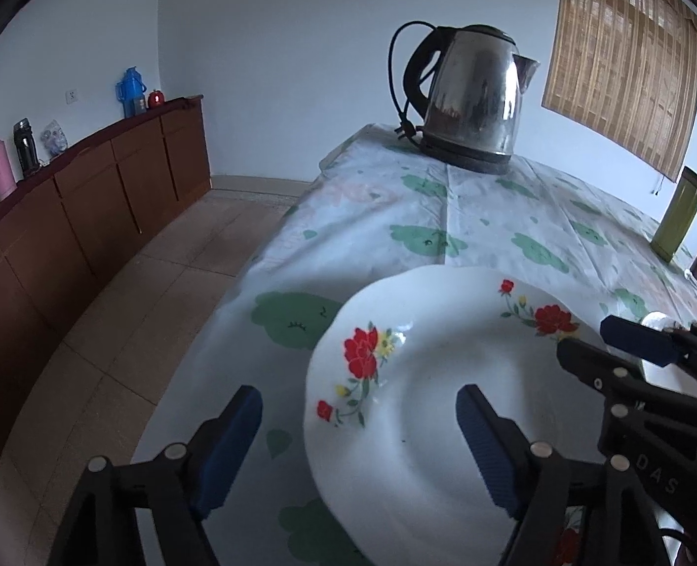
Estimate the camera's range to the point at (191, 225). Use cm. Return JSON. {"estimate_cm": 175.4}
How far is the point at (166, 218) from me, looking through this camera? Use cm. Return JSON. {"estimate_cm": 172.8}
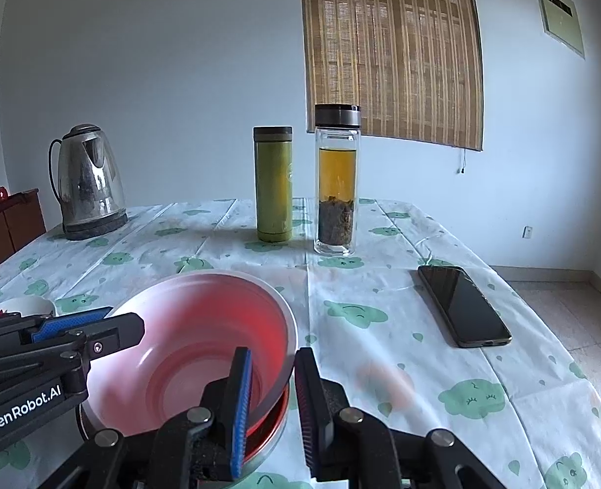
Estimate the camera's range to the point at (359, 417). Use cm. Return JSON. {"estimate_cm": 7.3}
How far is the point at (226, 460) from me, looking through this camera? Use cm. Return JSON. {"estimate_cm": 5.8}
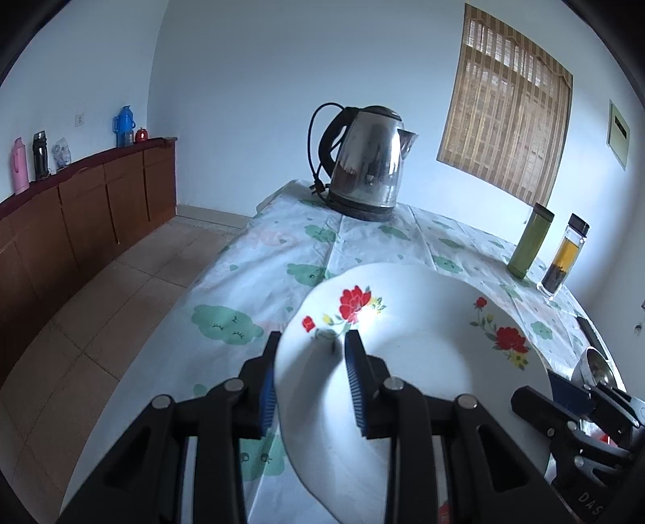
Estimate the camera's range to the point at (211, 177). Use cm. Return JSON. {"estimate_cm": 187.2}
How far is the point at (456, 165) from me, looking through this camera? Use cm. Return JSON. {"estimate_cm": 148.3}
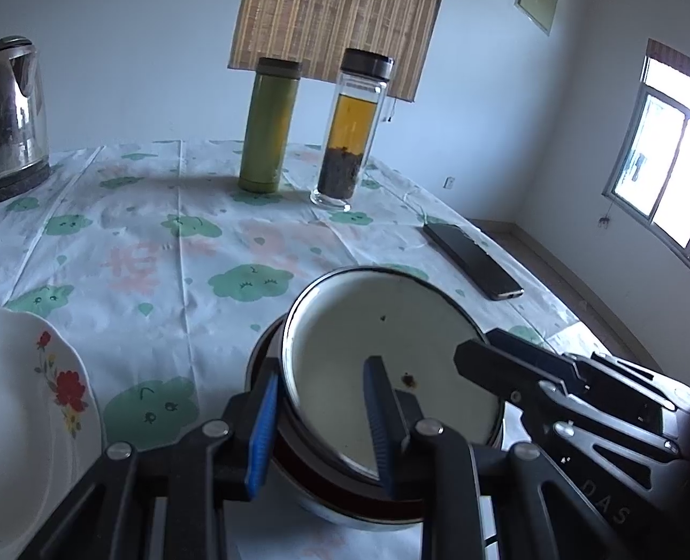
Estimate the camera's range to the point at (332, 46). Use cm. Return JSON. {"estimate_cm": 148.5}
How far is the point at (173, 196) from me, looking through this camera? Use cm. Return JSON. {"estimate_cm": 35.8}
